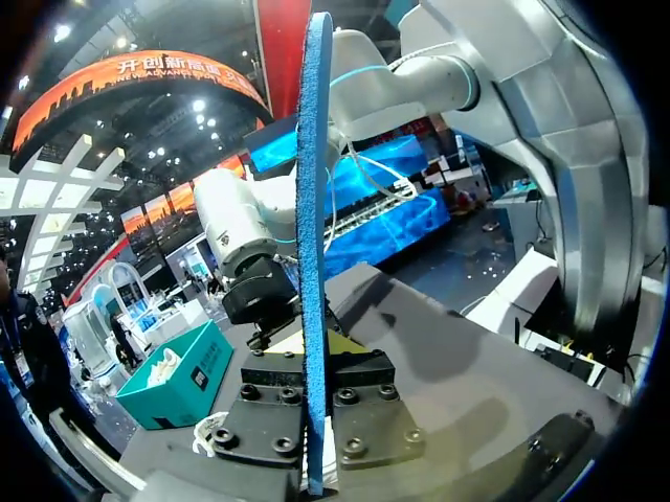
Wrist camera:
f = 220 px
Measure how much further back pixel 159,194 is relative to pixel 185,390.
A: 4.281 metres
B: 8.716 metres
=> A
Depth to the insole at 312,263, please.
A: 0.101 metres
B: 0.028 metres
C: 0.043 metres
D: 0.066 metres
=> D
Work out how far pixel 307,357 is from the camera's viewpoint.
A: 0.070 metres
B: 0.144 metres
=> A
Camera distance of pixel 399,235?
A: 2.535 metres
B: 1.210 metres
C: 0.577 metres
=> A
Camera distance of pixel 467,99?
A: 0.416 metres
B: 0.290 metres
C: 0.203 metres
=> B
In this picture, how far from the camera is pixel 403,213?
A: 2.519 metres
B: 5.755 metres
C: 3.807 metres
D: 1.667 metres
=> A
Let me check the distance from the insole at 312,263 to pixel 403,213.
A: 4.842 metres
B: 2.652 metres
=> B
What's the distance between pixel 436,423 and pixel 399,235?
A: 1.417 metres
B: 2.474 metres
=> B
